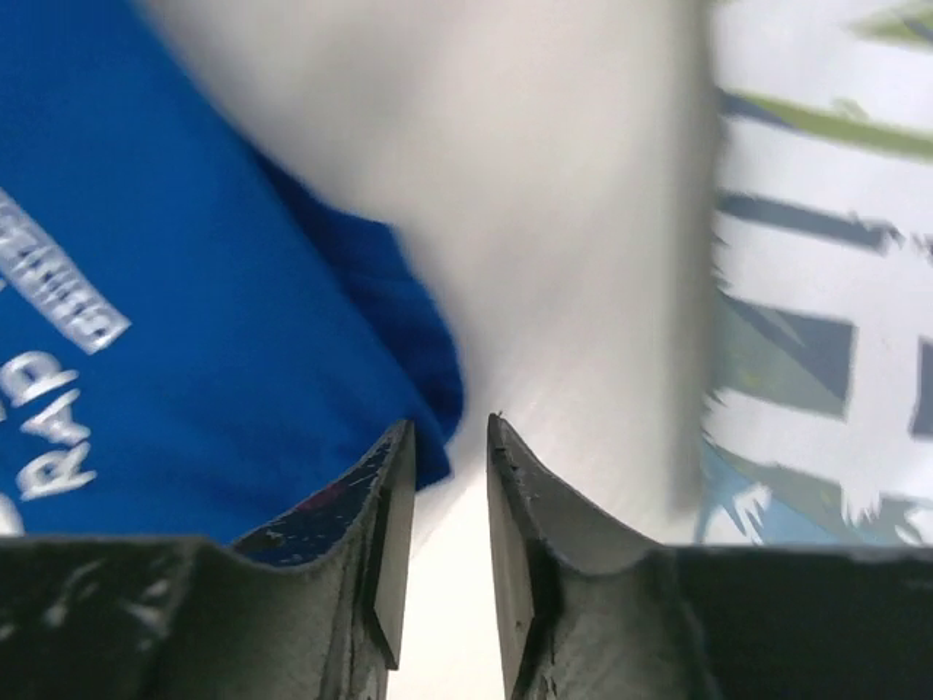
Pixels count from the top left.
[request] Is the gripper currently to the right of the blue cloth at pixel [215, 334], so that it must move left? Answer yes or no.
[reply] Yes
